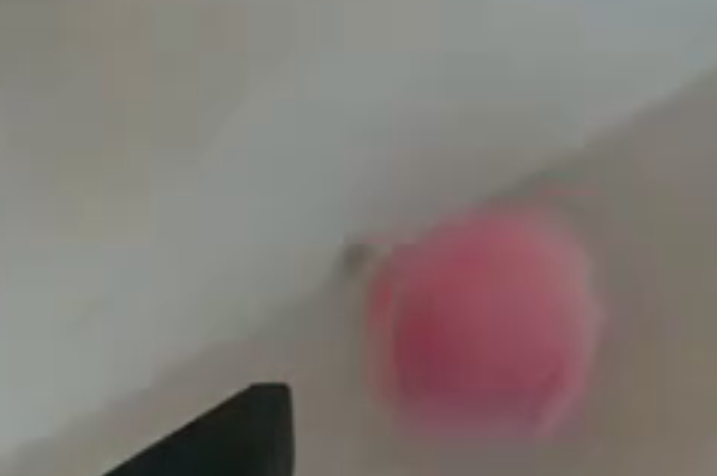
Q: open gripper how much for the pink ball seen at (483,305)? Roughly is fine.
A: 3 centimetres
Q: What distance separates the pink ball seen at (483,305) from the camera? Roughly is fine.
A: 14 centimetres
